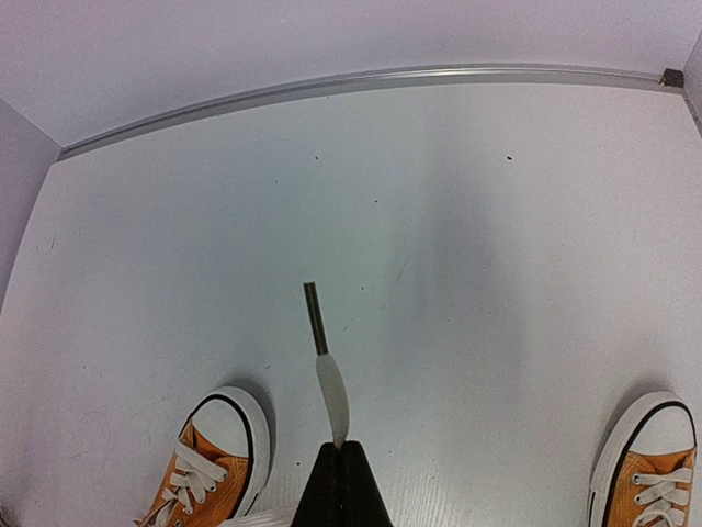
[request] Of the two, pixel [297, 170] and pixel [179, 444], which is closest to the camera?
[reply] pixel [179, 444]
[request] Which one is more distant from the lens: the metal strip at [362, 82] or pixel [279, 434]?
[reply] the metal strip at [362, 82]
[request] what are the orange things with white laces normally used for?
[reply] wearing on the feet
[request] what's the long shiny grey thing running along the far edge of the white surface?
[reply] It's a metal rail or trim strip.
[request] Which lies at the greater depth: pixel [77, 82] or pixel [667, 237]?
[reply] pixel [77, 82]
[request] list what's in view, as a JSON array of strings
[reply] ["left orange sneaker", "right orange sneaker", "black gripper tip", "thin object with a pale part and a dark metallic end", "metal rail", "white scuffed surface", "pale walls"]
